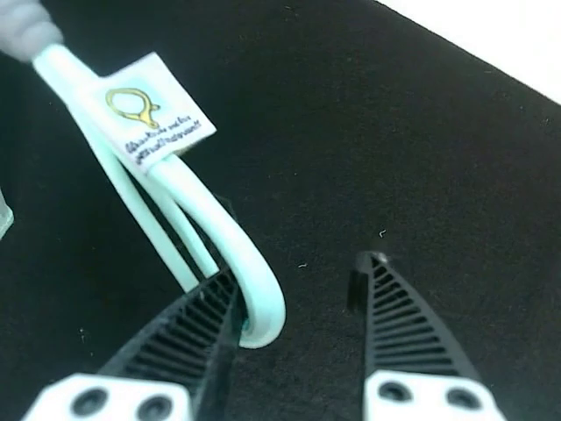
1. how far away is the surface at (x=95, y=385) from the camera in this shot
About 7.8 cm.
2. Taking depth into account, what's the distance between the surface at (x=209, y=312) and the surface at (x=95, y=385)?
About 3.5 cm.
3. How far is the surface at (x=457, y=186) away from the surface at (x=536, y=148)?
About 7.8 cm.
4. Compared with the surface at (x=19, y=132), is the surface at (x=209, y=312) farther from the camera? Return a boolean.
False
